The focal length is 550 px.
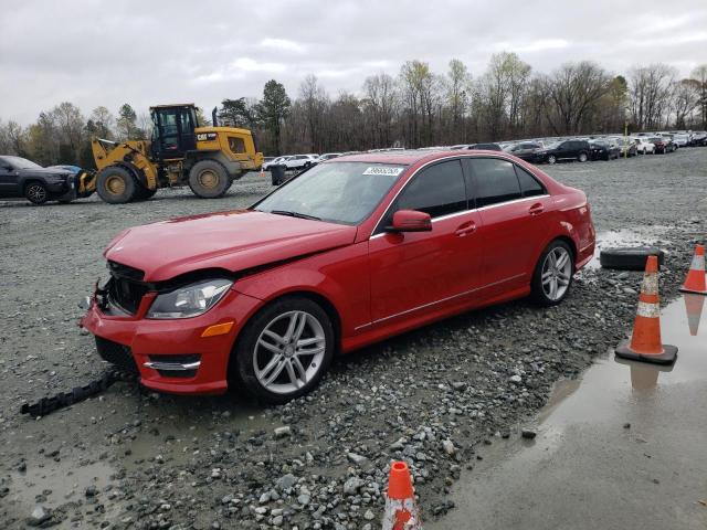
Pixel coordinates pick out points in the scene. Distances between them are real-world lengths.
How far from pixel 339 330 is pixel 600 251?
538cm

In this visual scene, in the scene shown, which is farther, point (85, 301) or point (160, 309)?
point (85, 301)

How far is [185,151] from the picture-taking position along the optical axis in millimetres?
19234

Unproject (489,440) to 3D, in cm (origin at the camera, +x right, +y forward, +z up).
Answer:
(82, 334, -106)

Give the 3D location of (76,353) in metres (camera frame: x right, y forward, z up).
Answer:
(-2.39, 4.78, -0.77)

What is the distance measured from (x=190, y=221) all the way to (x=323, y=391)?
1.76 meters

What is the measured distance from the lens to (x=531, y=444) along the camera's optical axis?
3.31 metres

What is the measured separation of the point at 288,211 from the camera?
15.3ft

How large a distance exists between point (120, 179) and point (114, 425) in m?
16.8

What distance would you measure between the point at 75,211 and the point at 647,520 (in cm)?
1764

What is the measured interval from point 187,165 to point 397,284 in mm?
16674

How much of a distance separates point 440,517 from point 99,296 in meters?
2.84

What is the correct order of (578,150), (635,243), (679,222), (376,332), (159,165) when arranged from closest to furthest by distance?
(376,332)
(635,243)
(679,222)
(159,165)
(578,150)

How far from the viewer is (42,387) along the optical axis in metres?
4.19

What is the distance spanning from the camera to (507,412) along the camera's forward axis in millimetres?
3662

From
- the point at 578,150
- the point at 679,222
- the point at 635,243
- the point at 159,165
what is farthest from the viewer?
the point at 578,150

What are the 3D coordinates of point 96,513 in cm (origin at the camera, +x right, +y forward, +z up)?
(-128, 277, -124)

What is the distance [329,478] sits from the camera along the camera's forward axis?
9.77 ft

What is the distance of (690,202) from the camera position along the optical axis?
1449 cm

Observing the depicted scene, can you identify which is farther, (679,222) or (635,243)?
(679,222)

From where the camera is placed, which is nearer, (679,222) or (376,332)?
(376,332)

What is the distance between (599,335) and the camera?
500 centimetres

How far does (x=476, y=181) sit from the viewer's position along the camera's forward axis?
4996mm
